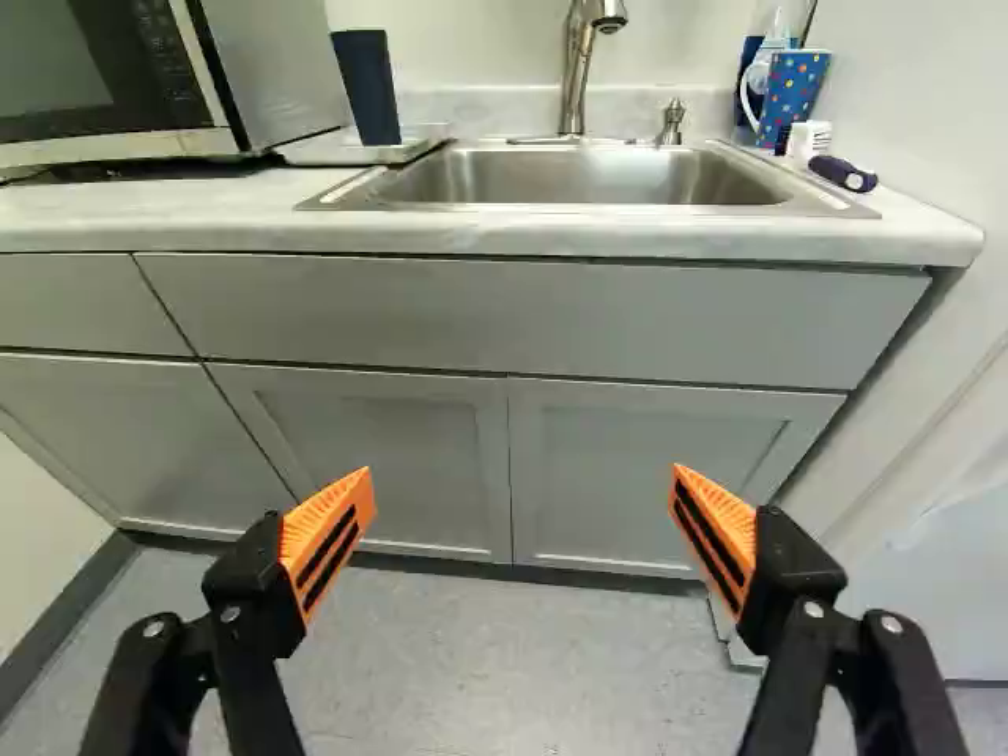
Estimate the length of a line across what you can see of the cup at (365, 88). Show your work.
True size ≈ 8.0 cm
Edges: (345, 91), (393, 84)
Size in the image = sqrt((393 - 345)^2 + (91 - 84)^2) = 49 px
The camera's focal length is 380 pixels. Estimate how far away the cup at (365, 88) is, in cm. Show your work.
Depth = focal length * true size / size in the image = 380 * 8.0 / 49 = 62.0 cm
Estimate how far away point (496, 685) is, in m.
0.784
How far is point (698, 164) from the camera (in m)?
0.698
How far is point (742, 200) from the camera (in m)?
0.558
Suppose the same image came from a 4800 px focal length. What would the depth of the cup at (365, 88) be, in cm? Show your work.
Depth = focal length * true size / size in the image = 4800 * 8.0 / 49 = 783.7 cm
